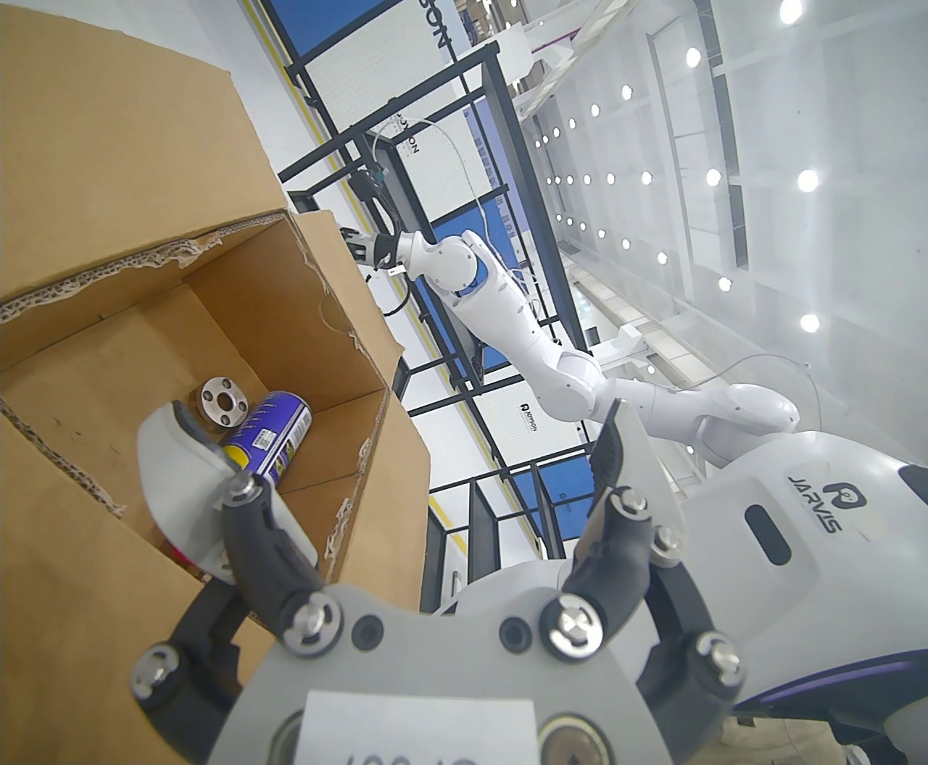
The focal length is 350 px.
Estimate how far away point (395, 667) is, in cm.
5.6
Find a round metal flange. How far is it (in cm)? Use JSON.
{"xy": [209, 407], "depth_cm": 33.3}
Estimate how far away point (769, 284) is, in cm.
401.4
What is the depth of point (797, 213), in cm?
338.1
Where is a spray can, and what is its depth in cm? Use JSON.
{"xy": [270, 434], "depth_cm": 34.5}
